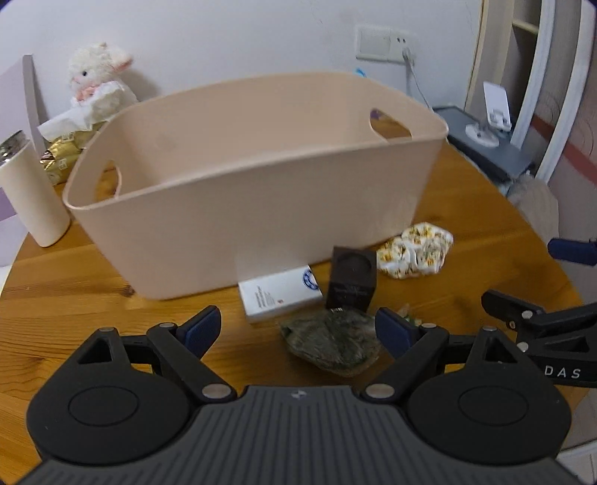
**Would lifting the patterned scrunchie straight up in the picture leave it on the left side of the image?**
no

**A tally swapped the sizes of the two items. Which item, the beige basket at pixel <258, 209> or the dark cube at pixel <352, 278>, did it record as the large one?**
the dark cube

